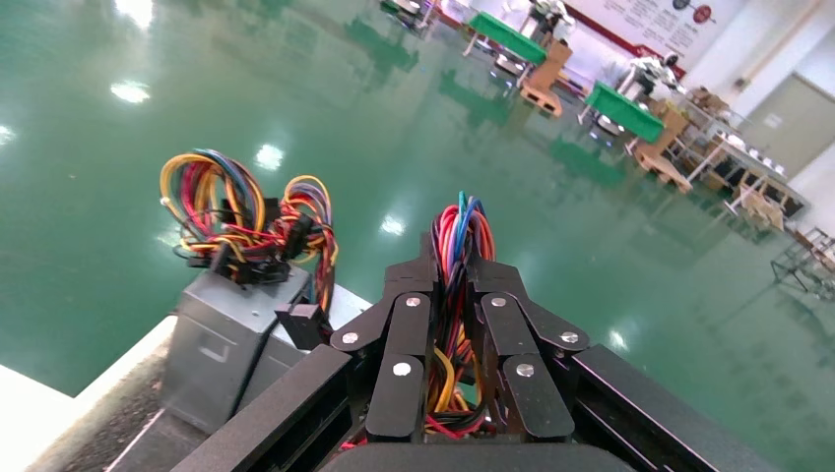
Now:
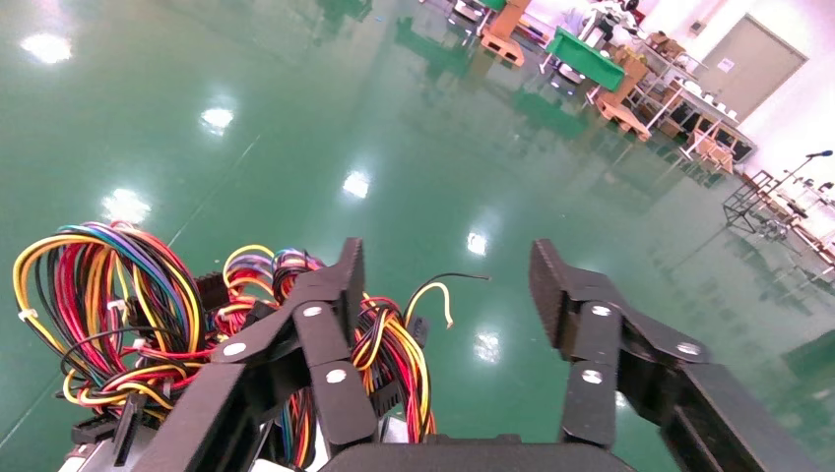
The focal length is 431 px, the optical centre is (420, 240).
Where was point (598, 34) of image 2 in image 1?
[637, 89]
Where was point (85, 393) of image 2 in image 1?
[194, 243]
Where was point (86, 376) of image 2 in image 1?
[194, 236]
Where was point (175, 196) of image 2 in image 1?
hidden
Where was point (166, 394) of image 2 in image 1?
[241, 251]
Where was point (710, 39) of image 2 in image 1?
[755, 96]
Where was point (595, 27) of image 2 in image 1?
[634, 81]
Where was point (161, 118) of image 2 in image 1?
[227, 149]
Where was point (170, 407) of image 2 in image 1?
[242, 261]
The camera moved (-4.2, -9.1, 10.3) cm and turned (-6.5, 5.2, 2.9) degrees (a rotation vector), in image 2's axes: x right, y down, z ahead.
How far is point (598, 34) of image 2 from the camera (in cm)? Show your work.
In image 1: (637, 89)
Lens distortion: small
Corrected for the turn = (637, 89) rotated by (6.5, -5.2, -2.9) degrees = (590, 29)
Shift in x = 590 - 598 = -8 px, too small to triangulate
Estimated depth ≈ 532.6 cm
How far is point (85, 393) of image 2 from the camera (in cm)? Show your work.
In image 1: (194, 243)
Lens distortion: small
Corrected for the turn = (194, 243) rotated by (6.5, -5.2, -2.9) degrees = (140, 206)
Shift in y = 206 - 393 = -187 px
Pixels from centre = 206 - 240 = -34 px
Depth = (focal length * move down - pixels from centre * move ahead) / shift = (431 * (-9.1) - (-34) * 10.3) / (-187) = (-3922.1 - (-350.2)) / (-187) = -3571.9 / (-187) = 19.1 cm
